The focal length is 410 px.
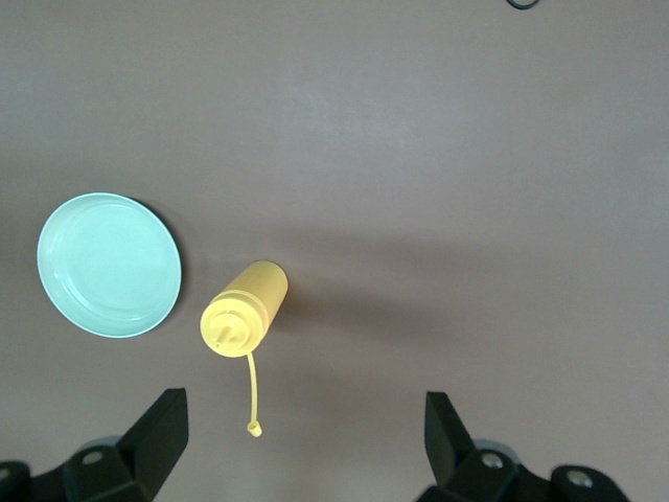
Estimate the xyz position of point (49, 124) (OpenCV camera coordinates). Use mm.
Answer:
(-380, -169, 530)

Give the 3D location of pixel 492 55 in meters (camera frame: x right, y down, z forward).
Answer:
(0.185, -0.234, 0.477)

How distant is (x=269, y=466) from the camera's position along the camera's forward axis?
60.8cm

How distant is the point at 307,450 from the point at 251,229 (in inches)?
13.26

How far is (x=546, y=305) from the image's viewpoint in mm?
531

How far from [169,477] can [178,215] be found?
0.410 metres

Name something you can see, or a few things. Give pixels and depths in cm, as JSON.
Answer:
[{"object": "yellow squeeze bottle", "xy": [243, 307], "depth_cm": 39.2}, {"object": "mint-green plate", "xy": [110, 265], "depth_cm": 55.7}]

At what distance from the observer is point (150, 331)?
578mm

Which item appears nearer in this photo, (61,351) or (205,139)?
(205,139)

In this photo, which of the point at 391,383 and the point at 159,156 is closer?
the point at 159,156

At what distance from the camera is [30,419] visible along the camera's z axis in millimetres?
620

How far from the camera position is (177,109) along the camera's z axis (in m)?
0.514

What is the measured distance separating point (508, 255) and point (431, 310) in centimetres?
12.2

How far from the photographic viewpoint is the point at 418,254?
52.9cm

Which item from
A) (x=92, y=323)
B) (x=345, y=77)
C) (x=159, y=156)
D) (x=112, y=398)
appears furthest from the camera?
(x=112, y=398)

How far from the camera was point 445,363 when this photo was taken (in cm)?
55.5

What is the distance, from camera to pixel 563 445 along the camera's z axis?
56.8 cm

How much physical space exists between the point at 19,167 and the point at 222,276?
31.2 centimetres
